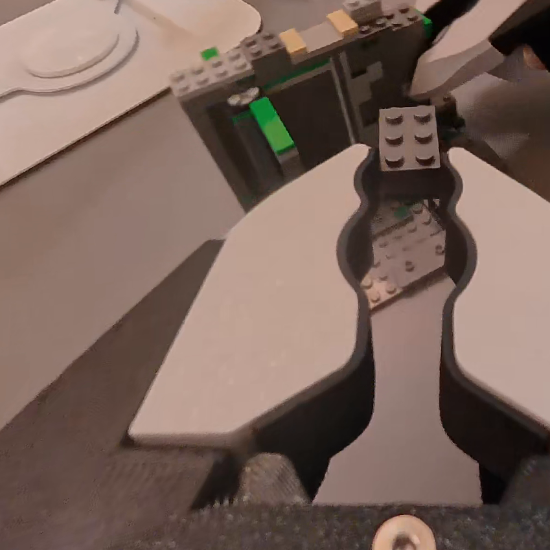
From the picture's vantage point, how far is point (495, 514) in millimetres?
52

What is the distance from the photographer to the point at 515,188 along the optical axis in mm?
98

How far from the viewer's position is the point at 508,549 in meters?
0.05

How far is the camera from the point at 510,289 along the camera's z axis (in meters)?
0.08

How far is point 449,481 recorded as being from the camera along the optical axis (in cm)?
19.5

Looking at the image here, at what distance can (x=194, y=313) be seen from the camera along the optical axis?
86 mm
